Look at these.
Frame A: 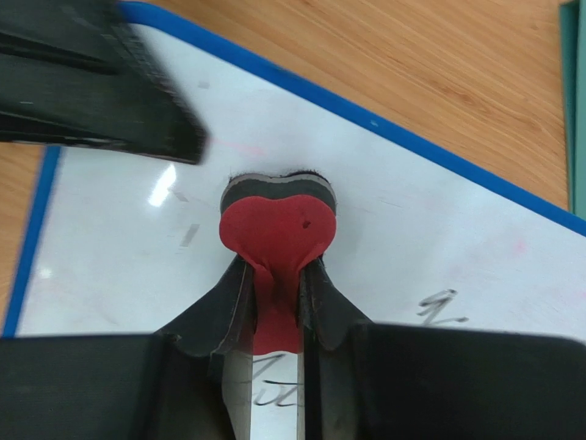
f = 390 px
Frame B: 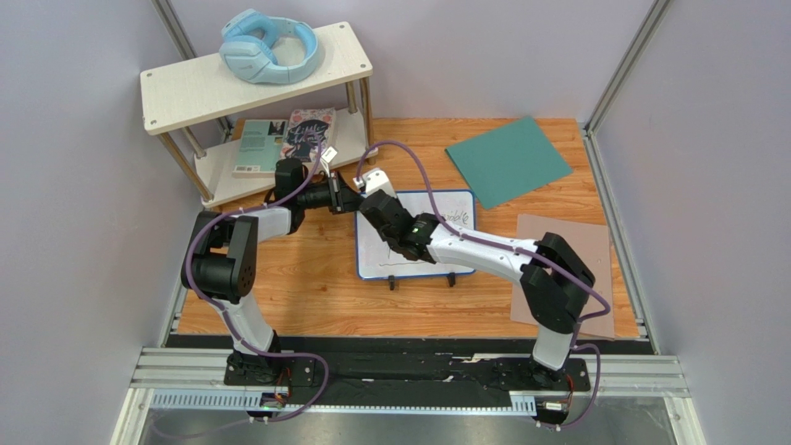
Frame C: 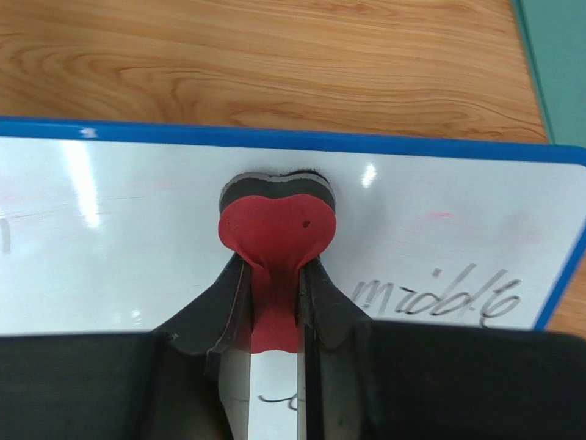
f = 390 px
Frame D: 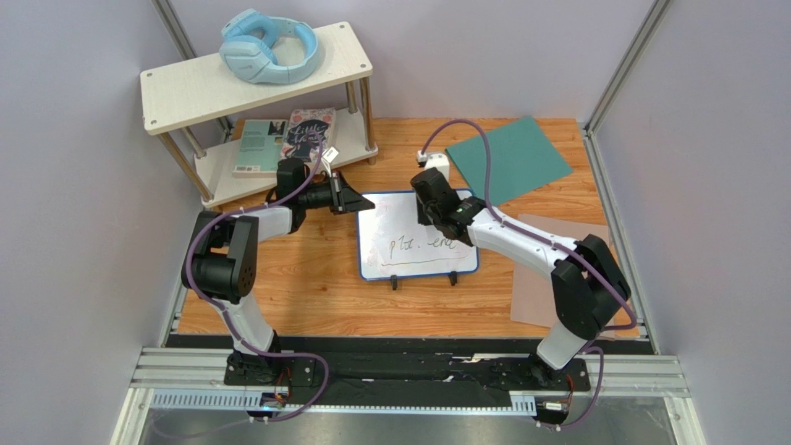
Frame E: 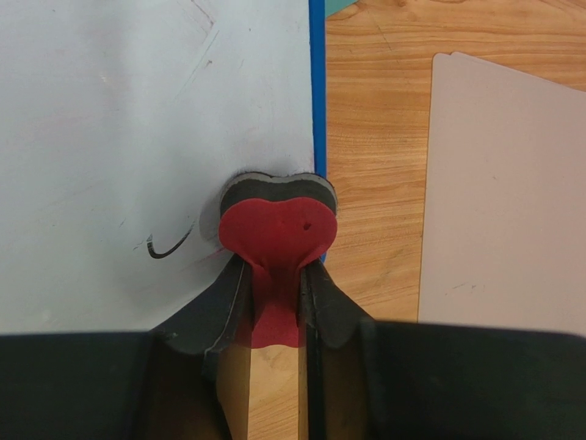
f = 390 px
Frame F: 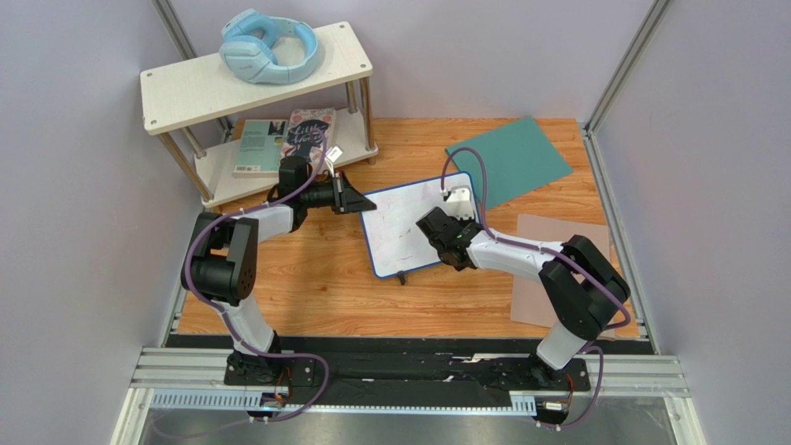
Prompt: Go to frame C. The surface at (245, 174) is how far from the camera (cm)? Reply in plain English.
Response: 13.0 centimetres from the camera.

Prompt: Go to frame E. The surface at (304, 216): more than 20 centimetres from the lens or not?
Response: no

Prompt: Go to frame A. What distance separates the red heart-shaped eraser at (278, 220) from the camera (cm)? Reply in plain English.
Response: I'd estimate 11.9 centimetres.

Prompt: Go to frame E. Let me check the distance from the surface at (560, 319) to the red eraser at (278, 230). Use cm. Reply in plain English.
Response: I'd say 27.0 centimetres.

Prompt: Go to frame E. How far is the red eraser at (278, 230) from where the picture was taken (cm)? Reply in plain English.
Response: The depth is 11.8 centimetres.

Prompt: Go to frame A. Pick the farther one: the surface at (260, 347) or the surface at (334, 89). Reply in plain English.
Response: The surface at (334, 89).

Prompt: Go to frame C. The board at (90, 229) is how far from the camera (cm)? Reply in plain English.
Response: Approximately 13.5 centimetres.

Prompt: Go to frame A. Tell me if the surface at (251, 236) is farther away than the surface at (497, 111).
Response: no

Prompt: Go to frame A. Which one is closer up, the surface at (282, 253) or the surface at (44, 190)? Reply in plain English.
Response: The surface at (282, 253), it seems.

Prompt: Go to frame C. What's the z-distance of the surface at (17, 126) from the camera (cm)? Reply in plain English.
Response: It's about 11.5 centimetres away.

